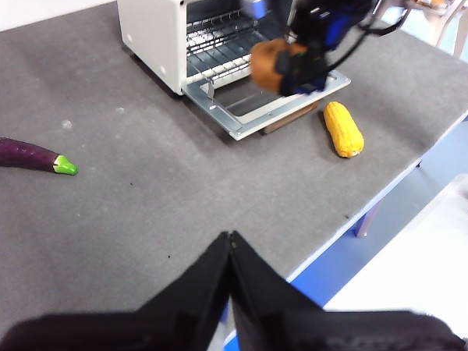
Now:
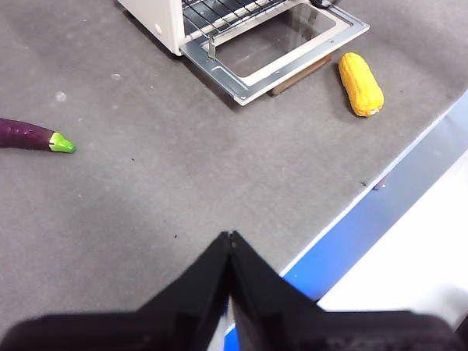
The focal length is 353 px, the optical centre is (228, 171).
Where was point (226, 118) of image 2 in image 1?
[221, 151]
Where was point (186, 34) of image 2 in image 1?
[188, 76]
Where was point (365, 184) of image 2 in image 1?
[348, 217]
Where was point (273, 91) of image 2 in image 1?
[265, 130]
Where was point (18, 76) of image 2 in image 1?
[27, 103]
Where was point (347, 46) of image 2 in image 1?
[331, 96]
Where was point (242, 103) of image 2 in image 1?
[237, 138]
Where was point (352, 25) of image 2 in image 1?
[335, 79]
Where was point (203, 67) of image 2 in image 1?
[202, 105]
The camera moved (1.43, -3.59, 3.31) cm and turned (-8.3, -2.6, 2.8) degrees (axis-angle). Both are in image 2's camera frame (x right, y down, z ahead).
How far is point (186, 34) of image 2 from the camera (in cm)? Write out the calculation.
Same point in image 1: (188, 76)
Lens distortion: small
Corrected for the turn = (188, 76) rotated by (8.3, 2.6, -2.8) degrees = (196, 21)
Disparity in y = 21 - 34 = -13 px
Pixels from centre = 21 - 171 = -150 px
Depth = (focal length × move down - pixels from centre × move ahead) / disparity = (353 × (-3.59) - (-150) × 3.31) / (-13) = (-1267.27 - (-496.5)) / (-13) = -770.77 / (-13) = 59.3 cm
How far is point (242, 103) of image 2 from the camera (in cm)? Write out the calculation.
Same point in image 1: (237, 138)
Lens distortion: small
Corrected for the turn = (237, 138) rotated by (8.3, 2.6, -2.8) degrees = (251, 84)
Disparity in y = 84 - 103 = -19 px
Pixels from centre = 84 - 171 = -87 px
Depth = (focal length × move down - pixels from centre × move ahead) / disparity = (353 × (-3.59) - (-87) × 3.31) / (-19) = (-1267.27 - (-287.97)) / (-19) = -979.3 / (-19) = 51.5 cm
